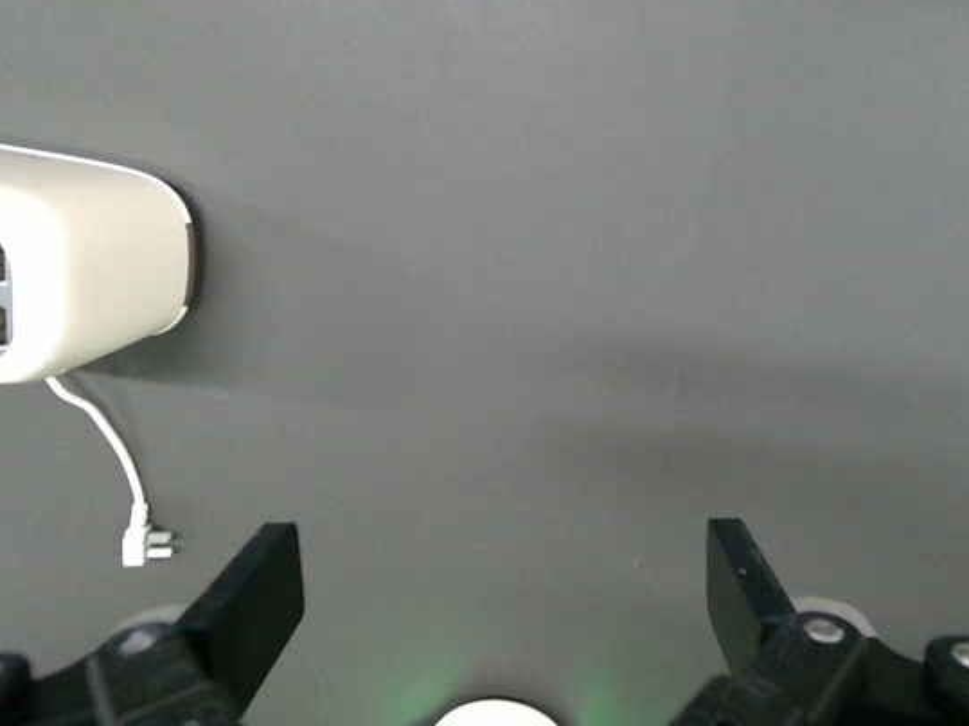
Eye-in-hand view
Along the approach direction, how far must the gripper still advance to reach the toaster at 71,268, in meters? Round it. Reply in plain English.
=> The remaining forward travel before the fingers are even with the toaster at 71,268 is 0.28 m.
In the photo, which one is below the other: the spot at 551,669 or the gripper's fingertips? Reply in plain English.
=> The spot at 551,669 appears below the gripper's fingertips in the photo.
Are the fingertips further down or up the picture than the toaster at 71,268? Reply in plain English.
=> In the picture, the fingertips appear further down.
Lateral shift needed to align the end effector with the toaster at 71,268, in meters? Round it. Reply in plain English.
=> Compared with the fingertips, the toaster at 71,268 sits off to the side by 0.29 m to the left.
